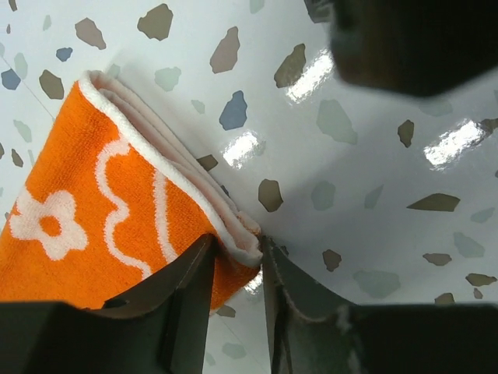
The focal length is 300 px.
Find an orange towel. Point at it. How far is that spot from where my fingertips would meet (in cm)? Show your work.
Where the fingertips would meet: at (237, 239), depth: about 14.8 cm
Orange towel: at (117, 199), depth: about 15.3 cm
Forward = object depth - fingertip depth = 15.3 - 14.8 = 0.5 cm
Right of the fingertips: about -6.1 cm
Down from the fingertips: about -2.0 cm
Distance = sqrt(forward^2 + right^2 + down^2) = sqrt(0.5^2 + (-6.1)^2 + (-2.0)^2) = 6.4 cm
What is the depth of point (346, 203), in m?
0.134
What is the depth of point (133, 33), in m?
0.147
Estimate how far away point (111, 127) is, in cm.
13.8
